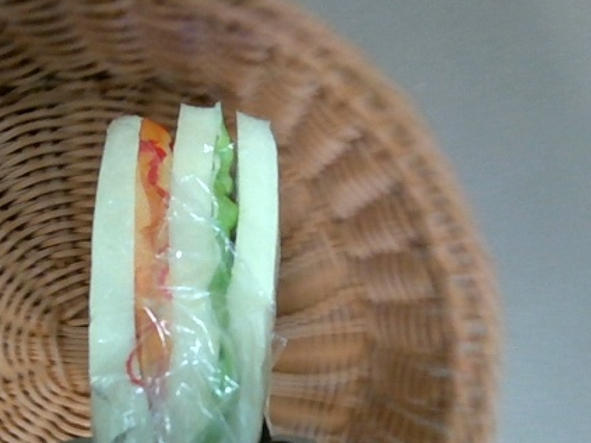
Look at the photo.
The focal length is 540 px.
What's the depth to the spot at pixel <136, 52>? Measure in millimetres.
191 millimetres
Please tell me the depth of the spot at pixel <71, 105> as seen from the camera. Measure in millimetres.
207 millimetres
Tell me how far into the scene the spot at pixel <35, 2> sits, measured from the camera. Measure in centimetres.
16.9 centimetres
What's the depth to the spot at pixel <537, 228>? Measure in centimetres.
24.2 centimetres
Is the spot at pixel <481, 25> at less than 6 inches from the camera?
no
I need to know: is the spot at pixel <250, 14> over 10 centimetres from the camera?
yes
